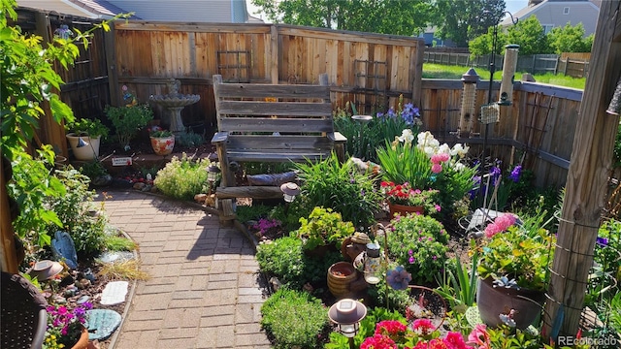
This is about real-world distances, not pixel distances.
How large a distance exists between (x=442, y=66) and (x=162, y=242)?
25781 mm

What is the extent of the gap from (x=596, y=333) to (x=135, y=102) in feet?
21.6

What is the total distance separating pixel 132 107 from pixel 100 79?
92 centimetres

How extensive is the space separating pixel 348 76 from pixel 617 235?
15.8 feet

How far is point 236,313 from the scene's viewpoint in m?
3.17

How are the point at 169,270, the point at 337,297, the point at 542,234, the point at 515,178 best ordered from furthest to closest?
the point at 515,178, the point at 169,270, the point at 337,297, the point at 542,234

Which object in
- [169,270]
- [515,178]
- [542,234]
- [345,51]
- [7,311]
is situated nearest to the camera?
[7,311]

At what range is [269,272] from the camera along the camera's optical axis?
11.8 ft

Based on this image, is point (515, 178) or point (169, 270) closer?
point (169, 270)

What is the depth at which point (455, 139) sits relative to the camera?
6.65 metres

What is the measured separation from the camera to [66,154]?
5852 millimetres

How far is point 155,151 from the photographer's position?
6375mm

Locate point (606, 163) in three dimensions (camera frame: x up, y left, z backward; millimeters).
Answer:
(45, -1191, -1840)

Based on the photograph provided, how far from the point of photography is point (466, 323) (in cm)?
254

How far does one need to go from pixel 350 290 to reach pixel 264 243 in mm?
1042

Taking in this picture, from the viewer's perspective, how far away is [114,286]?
343cm

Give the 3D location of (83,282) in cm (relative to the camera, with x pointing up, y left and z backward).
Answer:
(-80, 167, -338)

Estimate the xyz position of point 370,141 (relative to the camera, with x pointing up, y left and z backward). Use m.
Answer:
(0.41, -0.73, -5.59)

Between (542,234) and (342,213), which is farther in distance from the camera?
(342,213)

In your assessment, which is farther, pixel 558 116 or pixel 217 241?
pixel 558 116

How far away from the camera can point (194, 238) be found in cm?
440

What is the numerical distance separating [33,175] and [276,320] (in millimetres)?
1597

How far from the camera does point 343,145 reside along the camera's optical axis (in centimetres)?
480
